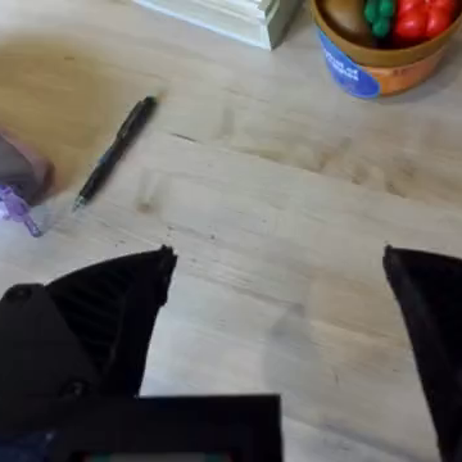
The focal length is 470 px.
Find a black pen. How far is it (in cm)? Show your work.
Location: (143, 111)
Edge pixels: (74, 211), (152, 96)
Size in the image = √((152 − 74)² + (211 − 96)²) = 139 px
True size ≈ 14.7 cm
Depth = focal length × true size ÷ size in the image = 470 × 14.7 ÷ 139 = 49.7 cm
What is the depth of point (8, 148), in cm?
46.8
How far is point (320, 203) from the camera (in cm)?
46.1
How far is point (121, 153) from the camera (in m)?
0.50
